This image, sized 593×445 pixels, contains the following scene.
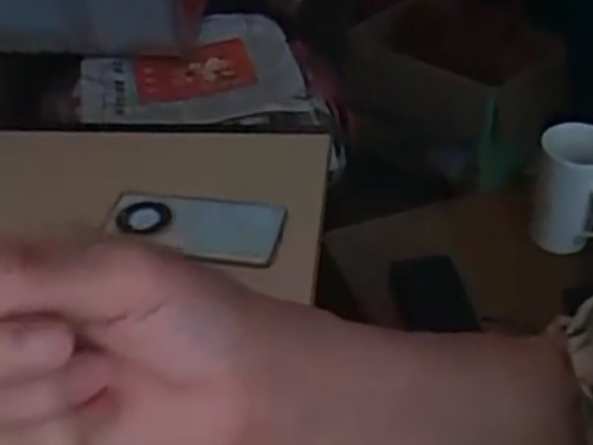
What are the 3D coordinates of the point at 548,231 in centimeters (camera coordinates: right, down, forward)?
(31.0, 1.1, 96.4)

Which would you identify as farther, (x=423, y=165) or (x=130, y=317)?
(x=423, y=165)

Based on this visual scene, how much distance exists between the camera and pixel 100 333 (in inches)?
9.59

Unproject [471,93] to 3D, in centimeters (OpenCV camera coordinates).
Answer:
(34.5, -25.4, 156.1)

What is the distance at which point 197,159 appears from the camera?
0.874 meters

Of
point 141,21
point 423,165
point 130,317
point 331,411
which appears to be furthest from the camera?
point 423,165

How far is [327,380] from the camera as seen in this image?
294 mm

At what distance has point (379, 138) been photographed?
161.6 cm

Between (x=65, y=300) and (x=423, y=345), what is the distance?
17.5 cm

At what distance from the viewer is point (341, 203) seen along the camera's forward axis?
5.681 ft

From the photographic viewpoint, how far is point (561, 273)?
975 mm

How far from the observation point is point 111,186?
89.9cm

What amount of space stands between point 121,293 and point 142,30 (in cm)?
110.0

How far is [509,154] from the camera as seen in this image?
1.656 meters

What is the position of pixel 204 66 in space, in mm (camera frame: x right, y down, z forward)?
(-146, -249, 1270)

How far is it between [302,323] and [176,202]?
0.462 m

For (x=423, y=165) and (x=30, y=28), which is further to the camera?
(x=423, y=165)

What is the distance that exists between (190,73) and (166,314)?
1063 mm

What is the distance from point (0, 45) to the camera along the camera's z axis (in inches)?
51.99

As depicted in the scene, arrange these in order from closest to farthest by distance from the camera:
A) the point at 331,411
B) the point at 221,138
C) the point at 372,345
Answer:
the point at 331,411 → the point at 372,345 → the point at 221,138

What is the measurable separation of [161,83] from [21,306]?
1065 millimetres

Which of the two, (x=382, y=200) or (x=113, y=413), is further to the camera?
(x=382, y=200)

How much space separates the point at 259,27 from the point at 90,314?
3.804 ft
